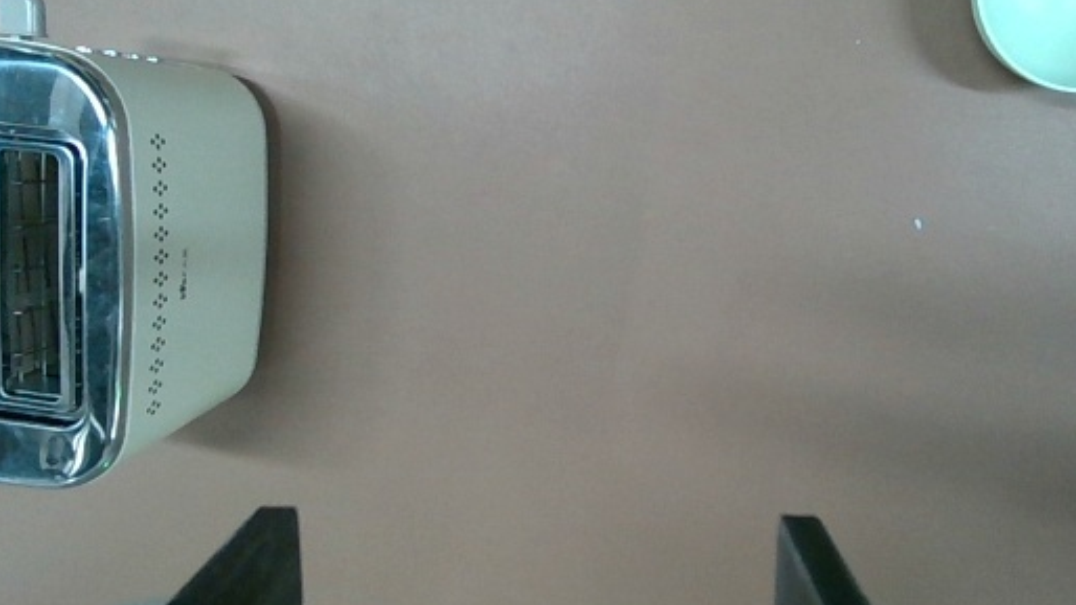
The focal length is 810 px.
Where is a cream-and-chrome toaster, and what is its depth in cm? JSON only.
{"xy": [111, 168], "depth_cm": 43.4}
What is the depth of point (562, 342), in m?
0.602
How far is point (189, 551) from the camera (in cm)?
65.4
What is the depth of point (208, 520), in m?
0.649
